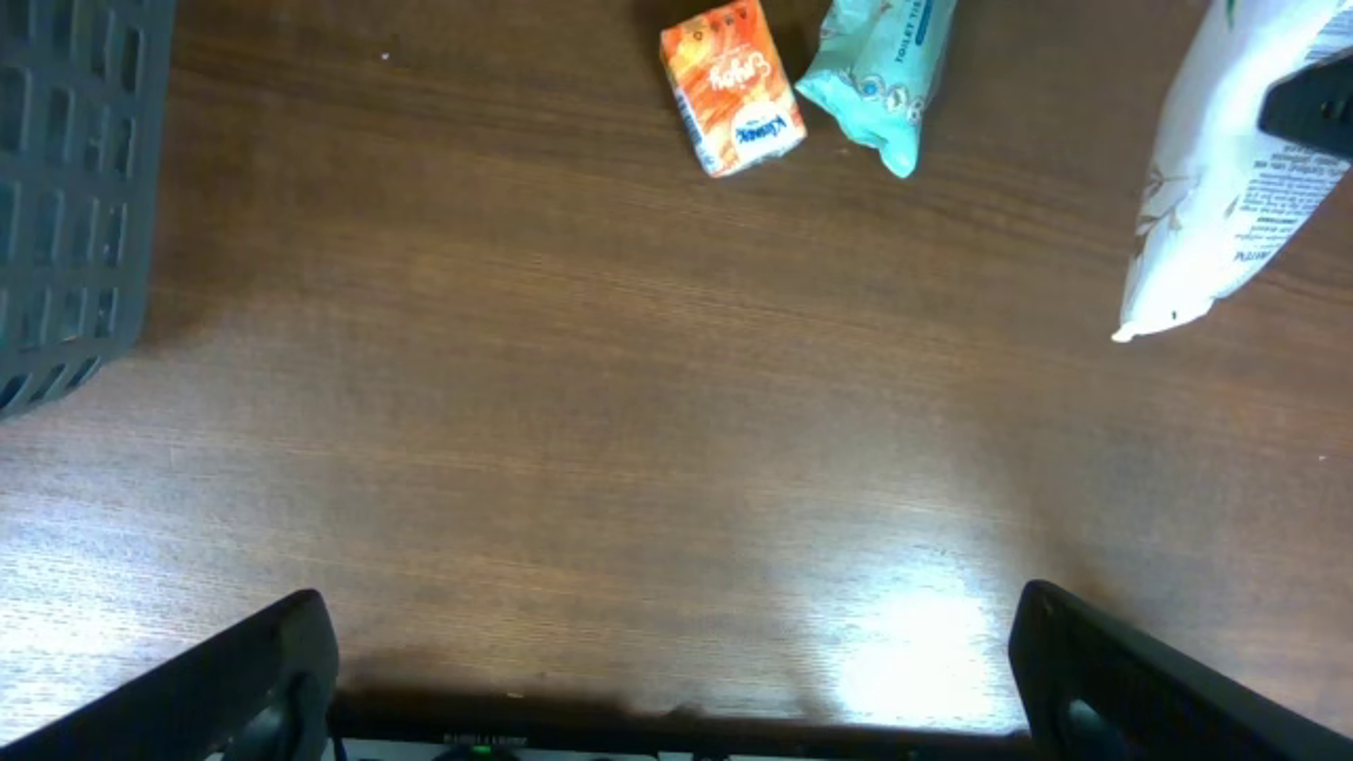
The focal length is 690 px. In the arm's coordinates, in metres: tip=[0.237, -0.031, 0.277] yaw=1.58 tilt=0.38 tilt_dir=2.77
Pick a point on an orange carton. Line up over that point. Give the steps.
Orange carton: at (721, 60)
Where the gripper would land: (599, 390)
Error right in the image: about 0.061 m
Error up in the image: about 0.168 m
Image right, in the arm's axes = (cos(yaw), sin(yaw)) = (cos(1.58), sin(1.58)) = (-0.009, 1.000)
Image up, in the arm's axes = (-sin(yaw), cos(yaw)) = (-1.000, -0.009)
Move = error right * image right + error up * image up = 0.061 * (-0.009, 1.000) + 0.168 * (-1.000, -0.009) = (-0.169, 0.059) m
New position = tip + move = (0.237, -0.031) + (-0.169, 0.059) = (0.068, 0.028) m
Distance to move = sqrt((-0.169)^2 + 0.059^2) = 0.179 m
Lined up before moving (within 0.02 m)? 0.179 >= 0.02, so no
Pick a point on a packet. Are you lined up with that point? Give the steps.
Packet: at (872, 81)
Where the gripper would land: (599, 390)
Error right in the image: about 0.133 m
Error up in the image: about 0.158 m
Image right, in the arm's axes = (cos(yaw), sin(yaw)) = (cos(1.58), sin(1.58)) = (-0.009, 1.000)
Image up, in the arm's axes = (-sin(yaw), cos(yaw)) = (-1.000, -0.009)
Move = error right * image right + error up * image up = 0.133 * (-0.009, 1.000) + 0.158 * (-1.000, -0.009) = (-0.159, 0.132) m
New position = tip + move = (0.237, -0.031) + (-0.159, 0.132) = (0.078, 0.101) m
Distance to move = sqrt((-0.159)^2 + 0.132^2) = 0.207 m
Lined up (within 0.02 m)? 0.207 >= 0.02, so no
